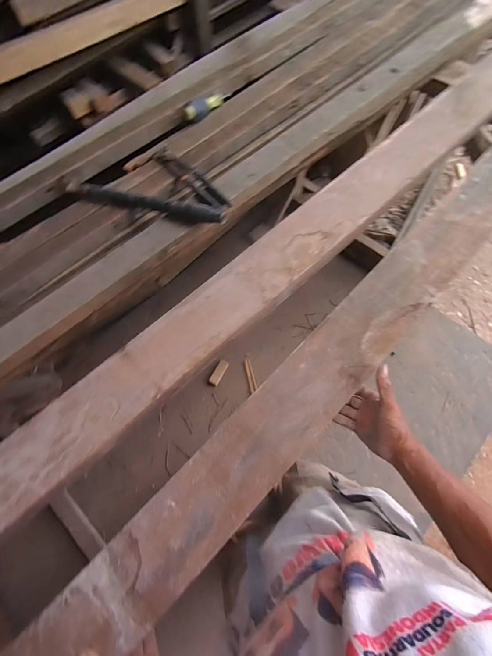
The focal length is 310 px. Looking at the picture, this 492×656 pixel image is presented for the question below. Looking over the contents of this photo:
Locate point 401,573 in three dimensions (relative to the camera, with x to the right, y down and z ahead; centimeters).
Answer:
(15.5, 24.3, 30.4)

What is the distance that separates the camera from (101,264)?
56.5 cm

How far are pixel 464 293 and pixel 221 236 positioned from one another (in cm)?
120.0

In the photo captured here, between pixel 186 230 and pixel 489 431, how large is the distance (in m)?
1.413

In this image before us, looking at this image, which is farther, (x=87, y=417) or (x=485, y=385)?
(x=485, y=385)

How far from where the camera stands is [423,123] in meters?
0.659

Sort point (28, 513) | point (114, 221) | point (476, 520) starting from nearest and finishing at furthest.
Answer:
point (476, 520), point (28, 513), point (114, 221)

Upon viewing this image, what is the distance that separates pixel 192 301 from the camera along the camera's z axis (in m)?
0.564

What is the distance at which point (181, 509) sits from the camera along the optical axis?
1.478ft

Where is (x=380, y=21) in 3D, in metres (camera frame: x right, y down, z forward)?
(0.326, -0.743, 0.744)

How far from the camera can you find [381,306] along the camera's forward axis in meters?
0.546

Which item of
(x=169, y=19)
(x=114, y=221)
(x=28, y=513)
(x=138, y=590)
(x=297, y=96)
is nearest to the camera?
(x=138, y=590)

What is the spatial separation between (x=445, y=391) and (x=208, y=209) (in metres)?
1.265

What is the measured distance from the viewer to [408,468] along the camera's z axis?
448 millimetres

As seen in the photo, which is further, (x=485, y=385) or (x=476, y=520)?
(x=485, y=385)

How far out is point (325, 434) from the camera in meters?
1.240

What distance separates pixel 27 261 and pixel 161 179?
0.308m

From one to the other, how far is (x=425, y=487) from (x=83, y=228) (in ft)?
2.411

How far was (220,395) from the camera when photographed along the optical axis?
127.8 cm

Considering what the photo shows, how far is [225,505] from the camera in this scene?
1.474 feet

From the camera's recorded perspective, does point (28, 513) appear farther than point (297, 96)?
No

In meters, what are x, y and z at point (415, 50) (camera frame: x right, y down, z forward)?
(0.400, -0.657, 0.725)

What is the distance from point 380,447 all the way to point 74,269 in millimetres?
645
